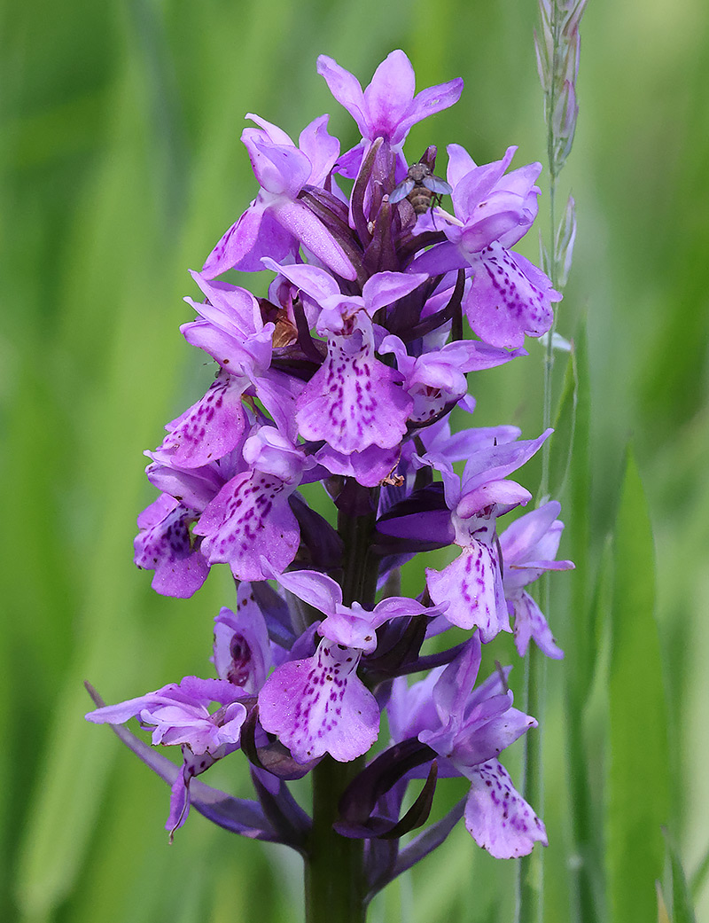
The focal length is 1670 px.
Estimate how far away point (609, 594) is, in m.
0.15
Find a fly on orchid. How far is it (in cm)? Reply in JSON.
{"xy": [421, 186], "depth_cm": 13.6}
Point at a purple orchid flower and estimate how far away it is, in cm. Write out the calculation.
Pixel: (472, 746)
Edge pixels: (438, 672), (523, 855)
Span in the image = sqrt((523 - 438)^2 + (855 - 672)^2) = 202 px
True span ≈ 1.7 cm
Distance from the camera = focal length * true span / span in the image = 1670 * 1.7 / 202 = 14.1 cm
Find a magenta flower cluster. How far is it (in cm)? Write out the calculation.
Pixel: (378, 477)
Edge pixels: (372, 884), (398, 50)
Span in the image = sqrt((398 - 372)^2 + (884 - 50)^2) = 834 px
True span ≈ 6.8 cm
Distance from the camera = focal length * true span / span in the image = 1670 * 6.8 / 834 = 13.6 cm
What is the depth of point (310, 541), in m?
0.14
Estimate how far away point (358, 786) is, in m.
0.14
